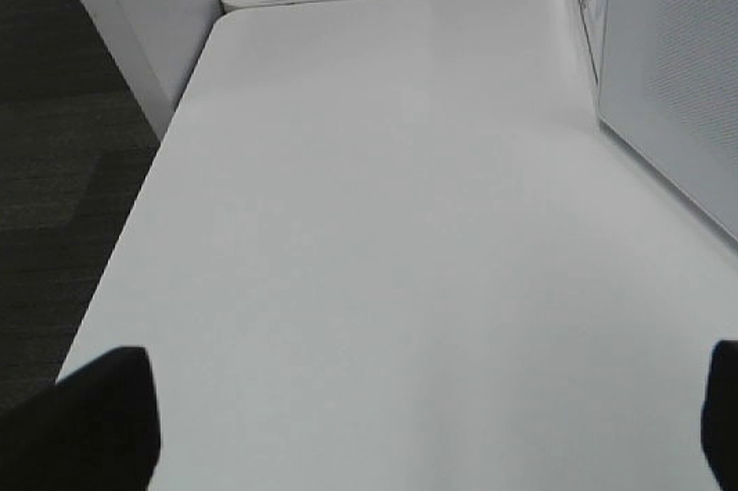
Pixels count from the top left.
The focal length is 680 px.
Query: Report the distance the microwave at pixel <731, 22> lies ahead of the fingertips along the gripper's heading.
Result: 10.6 inches
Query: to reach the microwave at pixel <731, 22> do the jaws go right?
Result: Yes
